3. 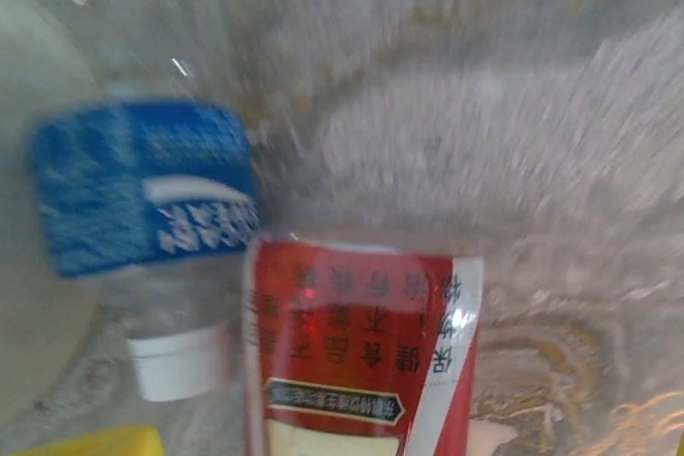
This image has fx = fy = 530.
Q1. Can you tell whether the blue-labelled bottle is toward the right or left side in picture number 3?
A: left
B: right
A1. A

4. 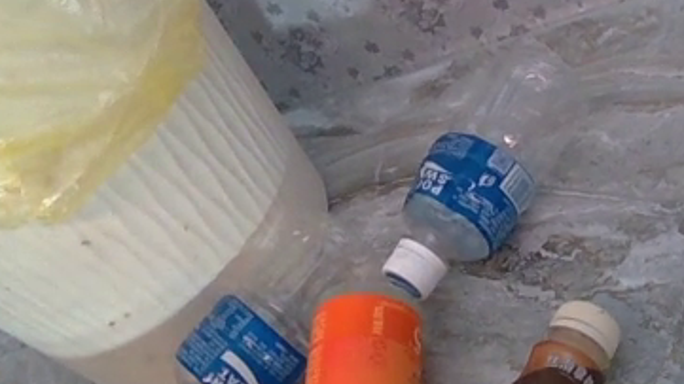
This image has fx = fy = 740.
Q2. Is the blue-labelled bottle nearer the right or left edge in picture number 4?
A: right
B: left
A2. A

